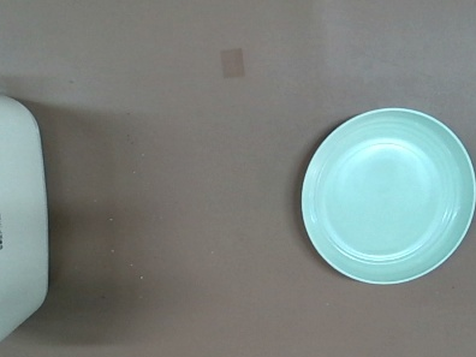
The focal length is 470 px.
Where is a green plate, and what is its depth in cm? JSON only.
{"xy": [387, 197], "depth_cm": 53.7}
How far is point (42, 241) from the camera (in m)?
0.499
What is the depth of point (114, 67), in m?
0.504
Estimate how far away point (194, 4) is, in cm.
49.7
